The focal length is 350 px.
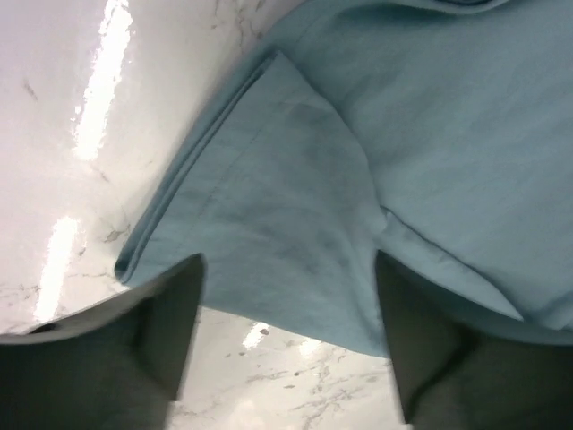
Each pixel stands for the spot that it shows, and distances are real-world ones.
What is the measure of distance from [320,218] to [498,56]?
0.126 m

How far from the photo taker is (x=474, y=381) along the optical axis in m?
0.067

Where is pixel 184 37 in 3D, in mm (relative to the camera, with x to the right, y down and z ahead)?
(-44, -74, 143)

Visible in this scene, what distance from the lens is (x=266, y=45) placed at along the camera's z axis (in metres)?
0.150

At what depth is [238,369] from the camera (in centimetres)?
31.2

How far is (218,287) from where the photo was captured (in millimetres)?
240

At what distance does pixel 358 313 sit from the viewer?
291mm

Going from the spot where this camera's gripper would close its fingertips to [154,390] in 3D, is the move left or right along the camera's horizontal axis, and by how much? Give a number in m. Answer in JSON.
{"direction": "left", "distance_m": 0.035}

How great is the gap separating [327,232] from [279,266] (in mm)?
40

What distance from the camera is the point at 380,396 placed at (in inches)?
16.12

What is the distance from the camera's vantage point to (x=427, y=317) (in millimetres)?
90

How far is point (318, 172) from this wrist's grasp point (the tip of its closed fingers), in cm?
6.7

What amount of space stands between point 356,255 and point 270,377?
0.166 m

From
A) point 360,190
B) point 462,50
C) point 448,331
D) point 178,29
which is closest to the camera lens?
point 448,331

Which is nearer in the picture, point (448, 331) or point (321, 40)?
point (448, 331)

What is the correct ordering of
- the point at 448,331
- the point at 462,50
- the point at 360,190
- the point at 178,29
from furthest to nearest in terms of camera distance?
the point at 360,190 > the point at 462,50 > the point at 178,29 > the point at 448,331

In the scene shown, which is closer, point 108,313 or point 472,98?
point 108,313

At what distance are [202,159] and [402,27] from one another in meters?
0.113

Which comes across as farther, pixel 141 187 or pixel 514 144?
pixel 514 144

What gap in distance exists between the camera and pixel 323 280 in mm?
257

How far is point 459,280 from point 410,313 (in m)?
0.215

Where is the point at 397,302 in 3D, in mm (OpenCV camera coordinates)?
(35, 28, 114)

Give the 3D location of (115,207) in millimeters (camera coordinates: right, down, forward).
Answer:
(-94, -5, 186)

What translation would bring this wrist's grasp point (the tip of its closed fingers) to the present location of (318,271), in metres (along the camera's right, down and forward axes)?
(0.021, 0.021, 0.100)

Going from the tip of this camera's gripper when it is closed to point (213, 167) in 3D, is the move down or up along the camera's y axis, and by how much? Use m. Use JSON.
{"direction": "up", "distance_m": 0.044}

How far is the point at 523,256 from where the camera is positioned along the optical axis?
0.939ft
